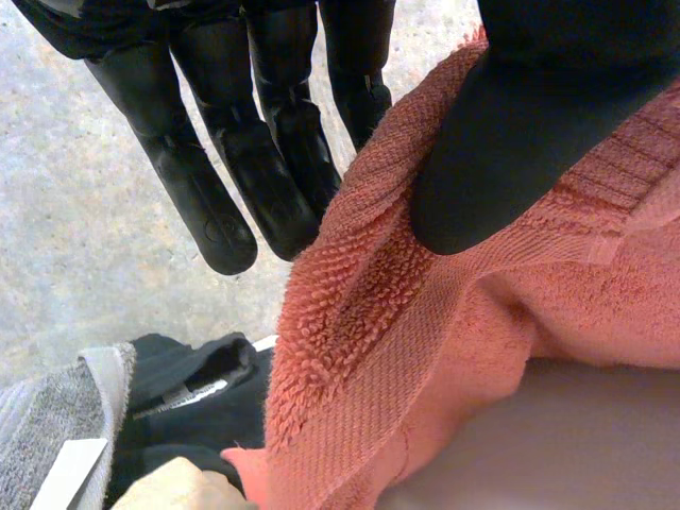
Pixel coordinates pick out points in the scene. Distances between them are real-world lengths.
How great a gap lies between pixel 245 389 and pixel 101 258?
1.079 feet

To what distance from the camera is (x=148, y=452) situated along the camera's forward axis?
0.272 m

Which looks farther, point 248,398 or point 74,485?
point 248,398

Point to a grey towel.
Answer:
(52, 425)

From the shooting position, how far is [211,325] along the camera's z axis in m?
0.597

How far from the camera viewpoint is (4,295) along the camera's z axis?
0.513m

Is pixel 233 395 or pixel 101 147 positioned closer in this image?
pixel 233 395

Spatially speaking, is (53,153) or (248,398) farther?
(53,153)

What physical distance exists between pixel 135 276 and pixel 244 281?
145 mm

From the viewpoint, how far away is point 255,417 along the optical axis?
33.2cm

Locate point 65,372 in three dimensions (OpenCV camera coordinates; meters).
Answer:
(-0.170, 0.070, 0.255)

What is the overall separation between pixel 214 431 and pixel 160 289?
311mm

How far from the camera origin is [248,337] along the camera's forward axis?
0.616 m

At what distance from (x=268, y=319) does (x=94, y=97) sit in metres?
0.370

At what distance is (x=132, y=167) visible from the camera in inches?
21.26

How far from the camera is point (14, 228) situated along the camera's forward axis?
50.8cm

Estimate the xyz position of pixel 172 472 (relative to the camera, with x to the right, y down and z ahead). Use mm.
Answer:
(-85, 109, 210)

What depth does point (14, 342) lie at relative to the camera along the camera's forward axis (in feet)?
1.712
